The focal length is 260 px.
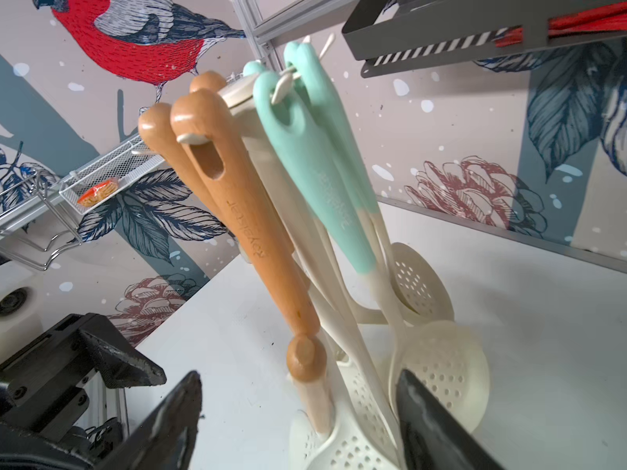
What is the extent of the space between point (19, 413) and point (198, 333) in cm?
44.5

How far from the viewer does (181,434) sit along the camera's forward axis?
8.0 centimetres

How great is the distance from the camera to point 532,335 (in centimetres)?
37.7

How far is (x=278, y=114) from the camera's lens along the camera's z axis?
0.098 metres

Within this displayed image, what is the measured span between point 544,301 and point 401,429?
42.7 cm

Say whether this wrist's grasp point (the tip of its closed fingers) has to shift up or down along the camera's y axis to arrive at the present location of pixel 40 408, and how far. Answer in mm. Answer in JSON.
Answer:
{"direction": "down", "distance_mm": 69}

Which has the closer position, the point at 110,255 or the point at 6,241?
the point at 6,241

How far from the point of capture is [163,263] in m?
0.686

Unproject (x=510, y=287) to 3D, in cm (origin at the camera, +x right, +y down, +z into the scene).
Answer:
(30.2, 7.5, 43.1)

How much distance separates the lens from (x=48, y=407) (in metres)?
0.187

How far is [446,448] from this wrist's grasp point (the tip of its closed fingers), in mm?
47

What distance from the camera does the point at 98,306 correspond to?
2.026ft

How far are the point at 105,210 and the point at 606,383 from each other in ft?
2.861

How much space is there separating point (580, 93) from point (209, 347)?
0.718 metres

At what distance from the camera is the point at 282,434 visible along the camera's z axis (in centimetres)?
39.6

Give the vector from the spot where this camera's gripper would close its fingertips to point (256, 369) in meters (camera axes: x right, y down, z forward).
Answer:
(-0.101, 0.182, 0.389)

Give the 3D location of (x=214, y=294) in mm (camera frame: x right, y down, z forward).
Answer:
(-258, 144, 672)

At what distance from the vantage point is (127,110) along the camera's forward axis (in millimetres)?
549

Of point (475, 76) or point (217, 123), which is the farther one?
point (475, 76)

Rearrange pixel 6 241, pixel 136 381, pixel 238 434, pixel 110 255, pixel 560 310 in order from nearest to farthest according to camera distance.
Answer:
pixel 136 381
pixel 560 310
pixel 238 434
pixel 6 241
pixel 110 255

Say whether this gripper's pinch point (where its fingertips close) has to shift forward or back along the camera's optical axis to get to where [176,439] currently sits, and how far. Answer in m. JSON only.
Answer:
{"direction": "back", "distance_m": 0.018}

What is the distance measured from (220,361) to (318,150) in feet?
1.737

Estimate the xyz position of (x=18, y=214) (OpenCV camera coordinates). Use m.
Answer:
(-0.560, -0.036, 0.461)

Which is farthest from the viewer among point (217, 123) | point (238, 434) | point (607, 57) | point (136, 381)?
point (238, 434)

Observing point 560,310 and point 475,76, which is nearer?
point 560,310

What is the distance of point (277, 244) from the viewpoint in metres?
0.122

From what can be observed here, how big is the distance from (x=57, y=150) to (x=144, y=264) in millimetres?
293
